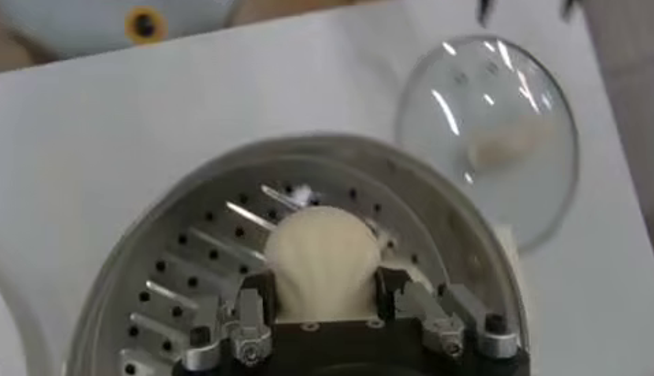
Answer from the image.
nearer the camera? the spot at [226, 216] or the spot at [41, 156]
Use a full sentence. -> Of the two, the spot at [226, 216] and the spot at [41, 156], the one nearest the camera is the spot at [226, 216].
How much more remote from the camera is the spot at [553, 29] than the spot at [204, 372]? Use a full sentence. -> Depth-wise, the spot at [553, 29] exceeds the spot at [204, 372] by 0.500 m.
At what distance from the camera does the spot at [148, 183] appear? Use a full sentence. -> Relative to the camera, the spot at [148, 183] sits at a depth of 0.450 m.
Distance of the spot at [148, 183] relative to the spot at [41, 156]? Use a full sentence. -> As the crow flies, the spot at [41, 156] to the spot at [148, 183] is 0.101 m.
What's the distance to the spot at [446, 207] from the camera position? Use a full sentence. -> The estimated depth of the spot at [446, 207] from the camera is 0.332 m.
